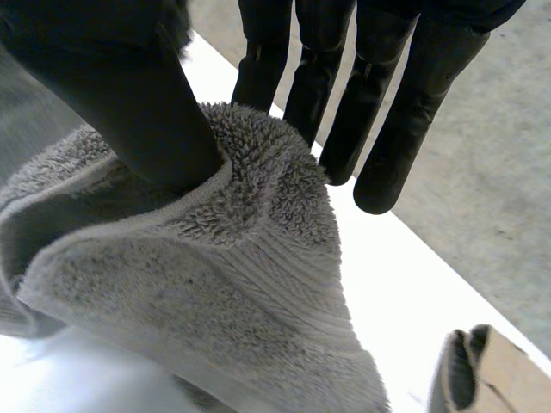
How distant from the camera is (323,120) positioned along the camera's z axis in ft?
2.449

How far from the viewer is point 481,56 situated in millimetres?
566

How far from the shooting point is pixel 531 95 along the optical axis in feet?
1.771

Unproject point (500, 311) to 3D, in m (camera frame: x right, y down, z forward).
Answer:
(0.421, 0.200, 0.619)

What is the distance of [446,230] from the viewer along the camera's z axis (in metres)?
0.645

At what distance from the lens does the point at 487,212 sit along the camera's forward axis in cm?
60.2

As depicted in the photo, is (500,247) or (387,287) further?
(500,247)

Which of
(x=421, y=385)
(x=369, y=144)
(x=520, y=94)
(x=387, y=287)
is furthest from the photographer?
(x=369, y=144)

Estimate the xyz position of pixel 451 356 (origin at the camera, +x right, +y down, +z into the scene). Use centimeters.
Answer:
(21.2, 18.2, 39.9)

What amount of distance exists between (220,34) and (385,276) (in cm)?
70.9

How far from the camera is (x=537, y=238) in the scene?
570 mm

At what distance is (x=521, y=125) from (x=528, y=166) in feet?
0.228

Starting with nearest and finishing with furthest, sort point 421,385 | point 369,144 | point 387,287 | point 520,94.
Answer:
1. point 421,385
2. point 387,287
3. point 520,94
4. point 369,144

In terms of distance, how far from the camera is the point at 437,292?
529mm

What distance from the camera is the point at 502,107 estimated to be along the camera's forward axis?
0.563 m

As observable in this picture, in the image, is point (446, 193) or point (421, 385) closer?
point (421, 385)

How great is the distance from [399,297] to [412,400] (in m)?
0.149

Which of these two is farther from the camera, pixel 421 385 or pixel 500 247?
pixel 500 247

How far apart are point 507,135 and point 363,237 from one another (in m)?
0.308

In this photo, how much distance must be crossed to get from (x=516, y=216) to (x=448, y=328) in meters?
0.261

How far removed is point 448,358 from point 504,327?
272 millimetres

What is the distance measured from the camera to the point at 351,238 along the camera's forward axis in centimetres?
49.9

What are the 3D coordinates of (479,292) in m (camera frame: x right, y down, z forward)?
(0.389, 0.168, 0.633)
